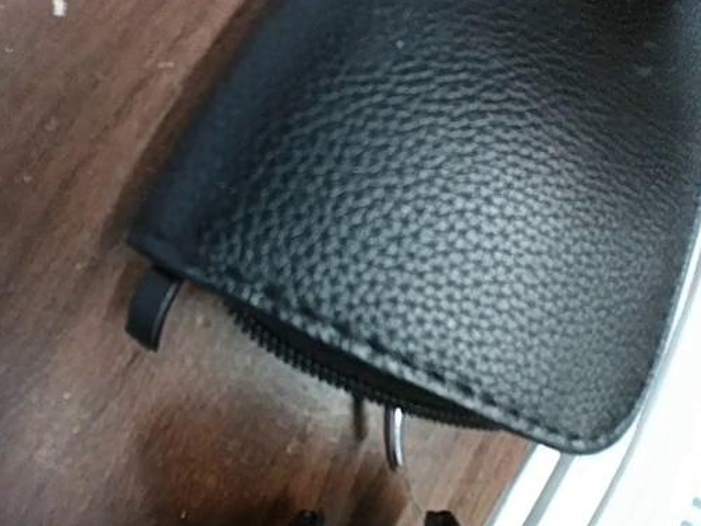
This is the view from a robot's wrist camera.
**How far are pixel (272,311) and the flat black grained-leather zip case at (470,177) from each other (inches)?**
1.4 inches

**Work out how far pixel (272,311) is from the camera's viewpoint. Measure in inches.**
2.5 inches

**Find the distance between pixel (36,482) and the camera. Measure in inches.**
3.0 inches

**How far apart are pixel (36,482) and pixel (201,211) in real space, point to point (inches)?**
2.8 inches

